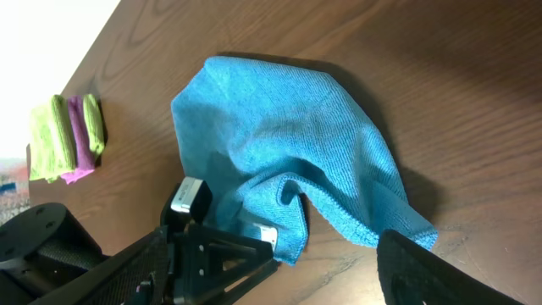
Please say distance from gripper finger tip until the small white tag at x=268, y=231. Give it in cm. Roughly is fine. 18 cm
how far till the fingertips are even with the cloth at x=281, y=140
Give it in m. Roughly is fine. 0.15 m
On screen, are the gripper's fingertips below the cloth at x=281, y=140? yes
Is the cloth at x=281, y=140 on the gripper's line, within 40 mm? yes
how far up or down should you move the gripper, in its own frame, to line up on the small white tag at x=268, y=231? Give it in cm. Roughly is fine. down 11 cm
